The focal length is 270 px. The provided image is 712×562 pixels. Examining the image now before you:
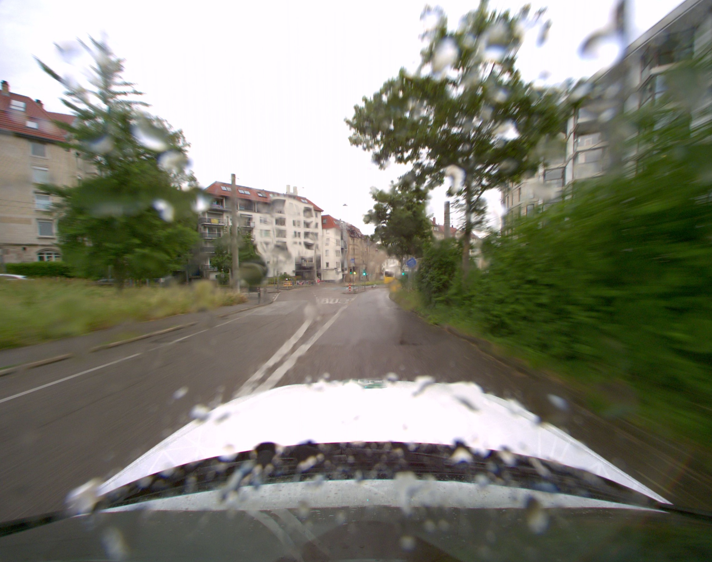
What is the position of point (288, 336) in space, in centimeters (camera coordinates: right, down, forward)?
(-192, 154, 761)

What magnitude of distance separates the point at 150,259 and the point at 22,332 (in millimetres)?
6519

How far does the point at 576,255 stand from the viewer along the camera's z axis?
12.1 feet

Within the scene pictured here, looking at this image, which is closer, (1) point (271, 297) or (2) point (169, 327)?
(2) point (169, 327)

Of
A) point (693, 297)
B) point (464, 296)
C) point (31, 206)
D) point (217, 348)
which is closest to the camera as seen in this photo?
point (693, 297)

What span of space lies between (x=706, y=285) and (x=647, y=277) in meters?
0.36

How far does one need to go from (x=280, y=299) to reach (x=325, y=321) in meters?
13.8

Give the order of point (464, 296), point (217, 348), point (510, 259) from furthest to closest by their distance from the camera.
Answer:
point (464, 296) → point (217, 348) → point (510, 259)

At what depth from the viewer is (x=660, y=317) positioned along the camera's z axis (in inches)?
105

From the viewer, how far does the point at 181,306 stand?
1298 cm

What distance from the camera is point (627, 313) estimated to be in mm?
2881

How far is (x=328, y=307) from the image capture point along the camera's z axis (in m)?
15.3

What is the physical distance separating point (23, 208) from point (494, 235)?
5049 centimetres

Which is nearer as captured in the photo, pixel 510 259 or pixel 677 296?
pixel 677 296

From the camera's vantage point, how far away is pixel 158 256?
12897 mm

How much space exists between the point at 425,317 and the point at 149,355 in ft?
27.0

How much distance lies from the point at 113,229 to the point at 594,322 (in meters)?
19.0

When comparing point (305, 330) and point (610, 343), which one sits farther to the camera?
point (305, 330)

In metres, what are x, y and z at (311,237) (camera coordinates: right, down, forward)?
(-11.39, -11.10, 68.83)

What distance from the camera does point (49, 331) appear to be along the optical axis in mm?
7448

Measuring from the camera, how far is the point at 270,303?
1973 cm

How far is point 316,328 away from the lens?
8981 mm

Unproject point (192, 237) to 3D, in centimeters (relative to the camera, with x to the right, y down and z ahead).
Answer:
(-914, -240, 1512)
